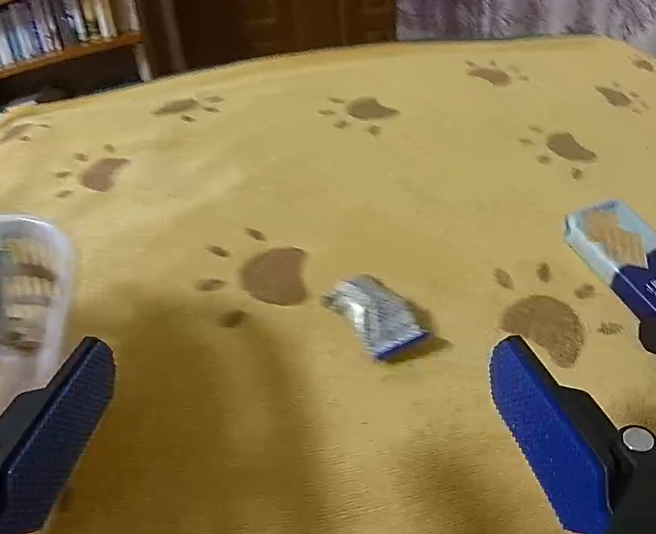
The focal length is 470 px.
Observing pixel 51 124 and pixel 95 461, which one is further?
pixel 51 124

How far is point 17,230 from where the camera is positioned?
18.0 centimetres

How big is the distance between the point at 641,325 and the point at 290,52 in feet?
5.409

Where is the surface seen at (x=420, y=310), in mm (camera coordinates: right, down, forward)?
(46, 22, 230)

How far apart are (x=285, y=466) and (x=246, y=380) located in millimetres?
46

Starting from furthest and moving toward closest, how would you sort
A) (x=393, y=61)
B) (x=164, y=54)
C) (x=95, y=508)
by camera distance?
(x=164, y=54), (x=393, y=61), (x=95, y=508)

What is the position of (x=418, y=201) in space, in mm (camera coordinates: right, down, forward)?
(57, -40, 290)

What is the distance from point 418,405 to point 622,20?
2.452ft

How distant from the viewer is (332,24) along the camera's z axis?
1542 mm

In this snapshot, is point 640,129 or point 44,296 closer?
point 44,296

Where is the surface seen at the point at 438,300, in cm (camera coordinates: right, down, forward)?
(5.6, 1.8, 23.4)

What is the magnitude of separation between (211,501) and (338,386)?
0.074 meters

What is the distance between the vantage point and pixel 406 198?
0.962ft

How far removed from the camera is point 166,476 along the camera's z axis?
0.171 m

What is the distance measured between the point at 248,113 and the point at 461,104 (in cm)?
18.4

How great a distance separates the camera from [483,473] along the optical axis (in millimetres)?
169

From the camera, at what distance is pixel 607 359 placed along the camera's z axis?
19.8 centimetres

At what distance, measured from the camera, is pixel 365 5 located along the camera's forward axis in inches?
59.18

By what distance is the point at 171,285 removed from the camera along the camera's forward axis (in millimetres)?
246

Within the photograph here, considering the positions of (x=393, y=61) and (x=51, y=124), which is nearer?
(x=51, y=124)

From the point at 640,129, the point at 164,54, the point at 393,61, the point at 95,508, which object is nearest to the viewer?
the point at 95,508

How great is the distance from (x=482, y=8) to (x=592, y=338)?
3.935 feet

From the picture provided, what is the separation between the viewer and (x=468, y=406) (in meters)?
0.191
